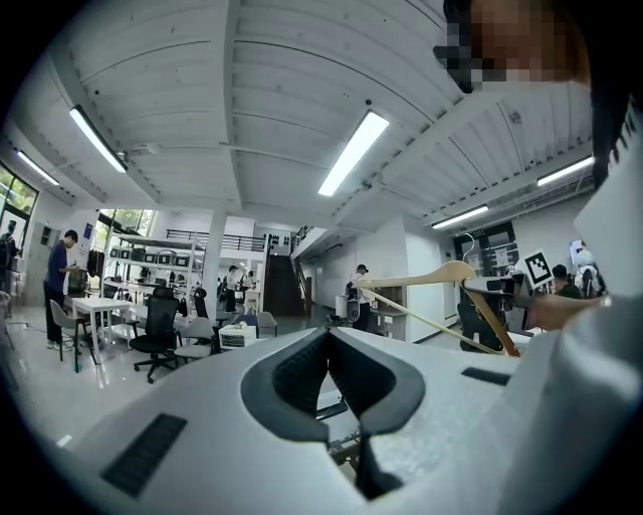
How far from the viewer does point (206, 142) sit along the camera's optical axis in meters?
1.295

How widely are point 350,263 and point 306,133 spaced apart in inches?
151.90

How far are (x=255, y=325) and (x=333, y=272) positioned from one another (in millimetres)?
4085

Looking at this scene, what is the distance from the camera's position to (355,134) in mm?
1039

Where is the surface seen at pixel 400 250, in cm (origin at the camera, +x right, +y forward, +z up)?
(165.4, 303.9, 8.7)

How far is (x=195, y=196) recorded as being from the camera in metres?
2.395

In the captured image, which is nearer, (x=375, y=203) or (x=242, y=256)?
(x=375, y=203)

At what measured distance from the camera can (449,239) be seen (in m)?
3.781

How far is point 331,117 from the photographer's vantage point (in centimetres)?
118.9

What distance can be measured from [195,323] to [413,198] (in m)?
3.949

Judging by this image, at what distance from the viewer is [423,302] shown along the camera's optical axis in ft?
9.312

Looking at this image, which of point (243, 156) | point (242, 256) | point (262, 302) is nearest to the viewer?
point (243, 156)

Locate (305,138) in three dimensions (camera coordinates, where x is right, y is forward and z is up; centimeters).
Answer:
(-19.1, 145.3, 131.0)

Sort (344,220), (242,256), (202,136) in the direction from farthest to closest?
(242,256) → (344,220) → (202,136)

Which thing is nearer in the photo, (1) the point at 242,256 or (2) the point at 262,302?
(2) the point at 262,302

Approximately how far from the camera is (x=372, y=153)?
1630 millimetres

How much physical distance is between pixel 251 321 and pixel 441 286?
417.6 centimetres

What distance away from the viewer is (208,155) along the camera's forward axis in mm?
1516

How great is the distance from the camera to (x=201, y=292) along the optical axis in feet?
6.512

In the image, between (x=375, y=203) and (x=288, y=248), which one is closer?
(x=375, y=203)

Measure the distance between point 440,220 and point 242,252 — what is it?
692.7 centimetres

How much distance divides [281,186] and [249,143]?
0.932m

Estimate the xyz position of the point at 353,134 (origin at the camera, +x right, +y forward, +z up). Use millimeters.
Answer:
(251, 1056, 1006)
